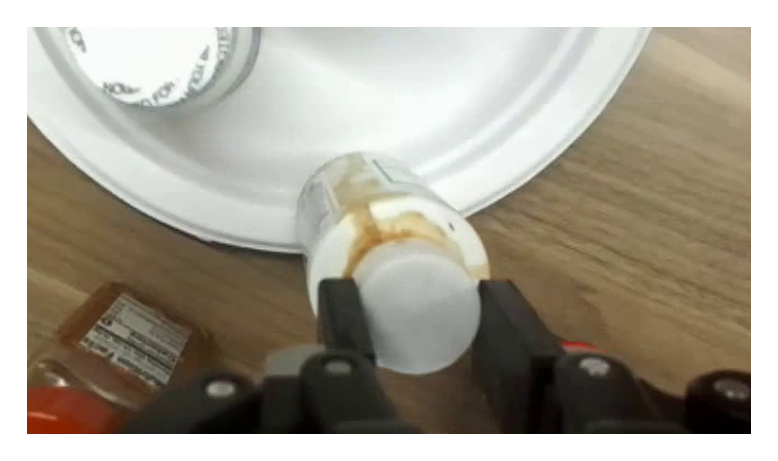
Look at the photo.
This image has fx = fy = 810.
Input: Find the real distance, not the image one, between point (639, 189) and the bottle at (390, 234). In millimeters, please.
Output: 135 millimetres
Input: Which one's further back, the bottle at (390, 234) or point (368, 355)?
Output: the bottle at (390, 234)
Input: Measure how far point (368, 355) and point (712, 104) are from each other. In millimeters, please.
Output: 190 millimetres
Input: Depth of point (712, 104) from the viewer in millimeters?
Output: 280 millimetres
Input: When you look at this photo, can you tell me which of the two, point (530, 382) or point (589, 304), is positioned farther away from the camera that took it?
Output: point (589, 304)
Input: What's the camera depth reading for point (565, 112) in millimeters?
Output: 259 millimetres
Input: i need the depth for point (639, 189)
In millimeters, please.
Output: 283 millimetres
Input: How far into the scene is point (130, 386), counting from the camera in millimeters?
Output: 203 millimetres
